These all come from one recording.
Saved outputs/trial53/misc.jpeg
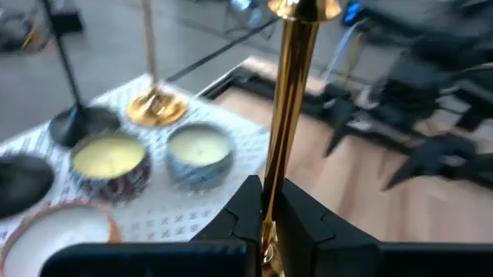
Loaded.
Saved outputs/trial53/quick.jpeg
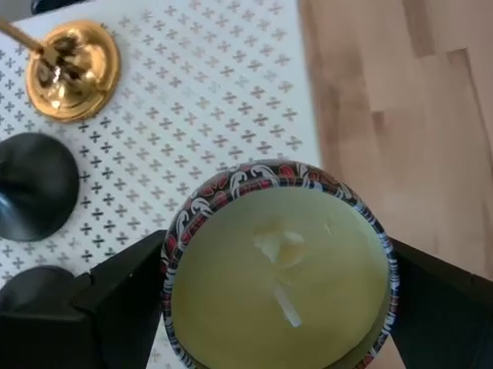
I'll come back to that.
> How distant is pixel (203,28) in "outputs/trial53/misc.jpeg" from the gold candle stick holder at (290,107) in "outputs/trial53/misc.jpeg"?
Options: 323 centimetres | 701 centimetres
323 centimetres
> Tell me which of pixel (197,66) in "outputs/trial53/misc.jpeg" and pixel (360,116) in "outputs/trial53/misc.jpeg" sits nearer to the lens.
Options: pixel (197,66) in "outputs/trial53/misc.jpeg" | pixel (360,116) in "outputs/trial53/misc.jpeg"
pixel (360,116) in "outputs/trial53/misc.jpeg"
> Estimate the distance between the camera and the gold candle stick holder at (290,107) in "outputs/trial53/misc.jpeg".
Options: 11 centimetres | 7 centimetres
7 centimetres
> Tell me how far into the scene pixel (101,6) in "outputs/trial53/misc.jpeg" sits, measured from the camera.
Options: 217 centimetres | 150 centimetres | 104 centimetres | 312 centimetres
312 centimetres
